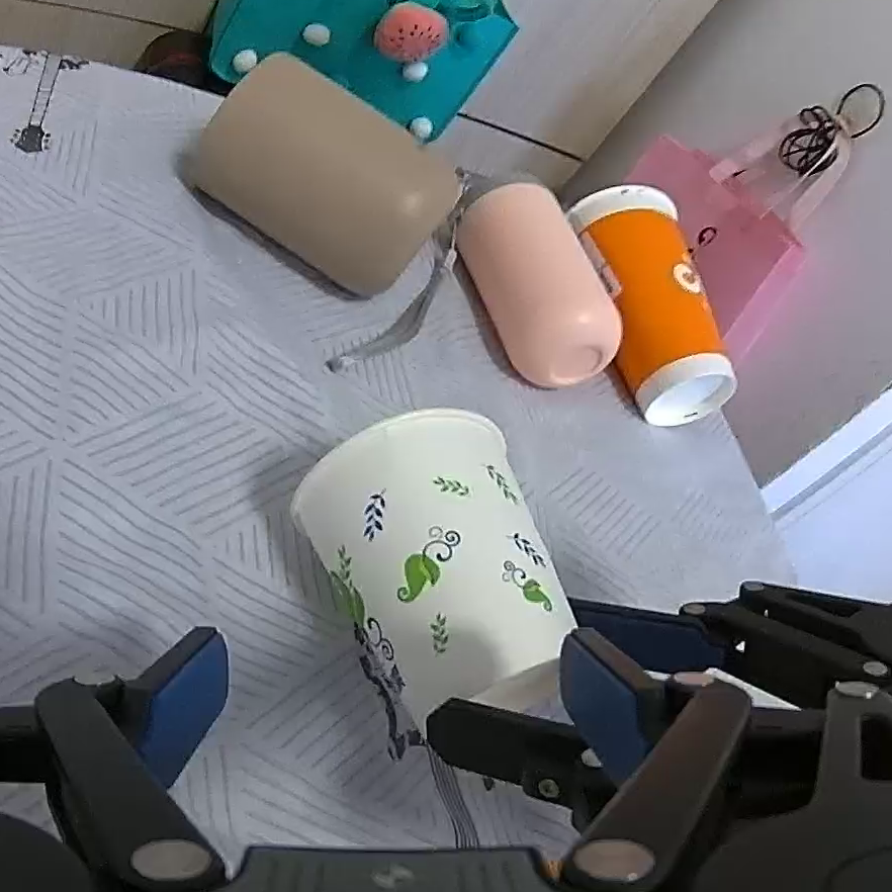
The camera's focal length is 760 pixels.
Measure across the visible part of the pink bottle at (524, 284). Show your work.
True size ≈ 6.0 cm
Edge pixels: (483, 307), (586, 252)
Apparent size = √((586 - 483)² + (307 - 252)²) = 117 px
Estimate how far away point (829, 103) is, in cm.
82.7
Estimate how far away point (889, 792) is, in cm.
6.1
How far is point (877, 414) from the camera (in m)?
0.794
